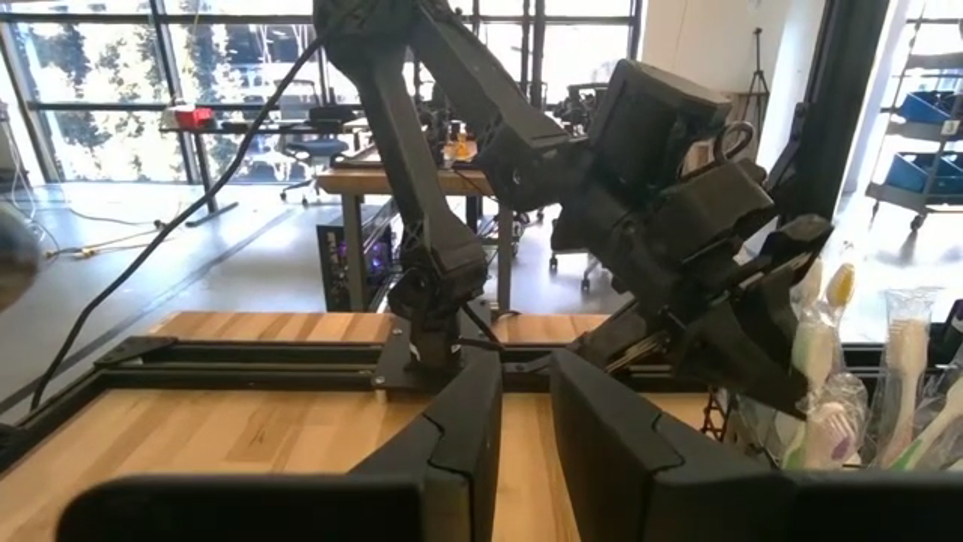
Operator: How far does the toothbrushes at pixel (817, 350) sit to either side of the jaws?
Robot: Right by 0.168 m
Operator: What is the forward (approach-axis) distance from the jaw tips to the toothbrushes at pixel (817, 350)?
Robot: Around 0.135 m
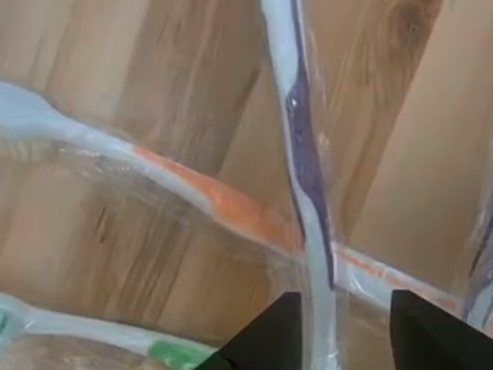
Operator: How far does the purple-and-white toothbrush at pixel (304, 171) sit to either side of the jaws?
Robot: Left by 0.011 m
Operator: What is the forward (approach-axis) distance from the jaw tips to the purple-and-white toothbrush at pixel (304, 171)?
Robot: Around 0.036 m
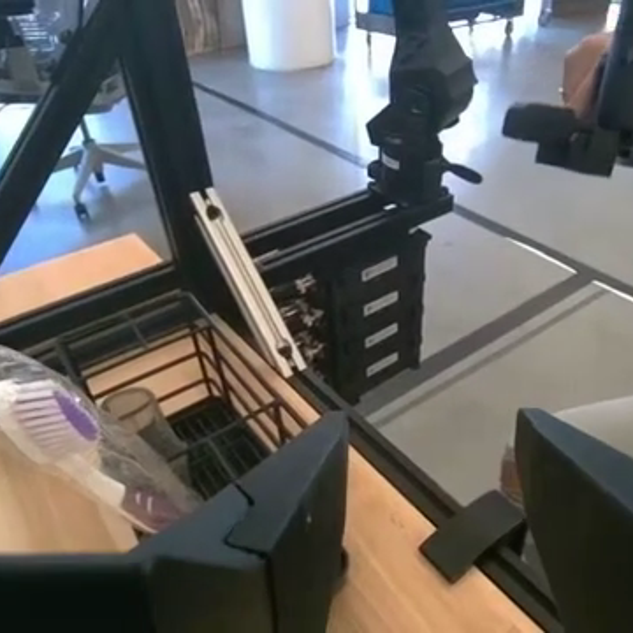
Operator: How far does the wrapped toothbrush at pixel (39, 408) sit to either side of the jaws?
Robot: Left by 0.090 m
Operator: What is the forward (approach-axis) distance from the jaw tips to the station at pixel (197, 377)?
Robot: Around 0.279 m
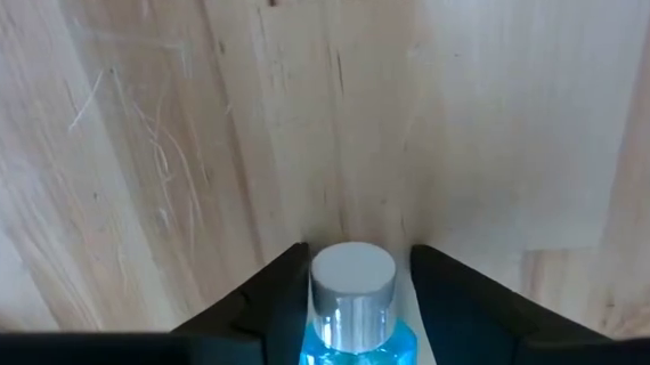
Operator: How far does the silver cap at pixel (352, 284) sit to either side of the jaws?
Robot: Left by 0.005 m
